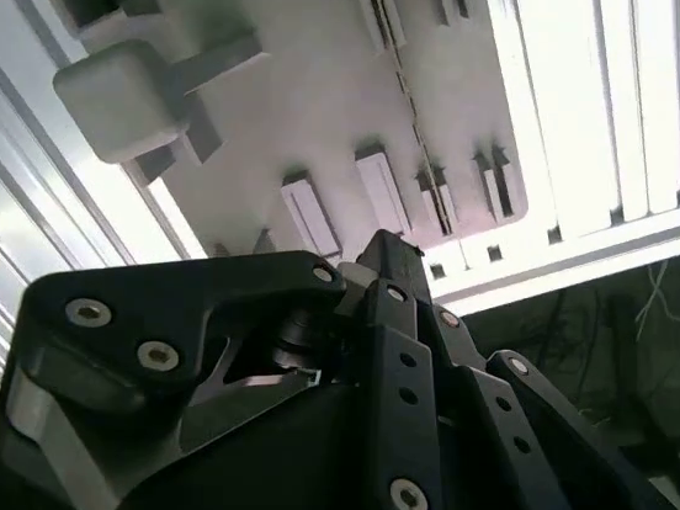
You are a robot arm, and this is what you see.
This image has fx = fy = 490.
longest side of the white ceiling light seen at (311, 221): 5.1 cm
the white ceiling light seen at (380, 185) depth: 28.7 cm
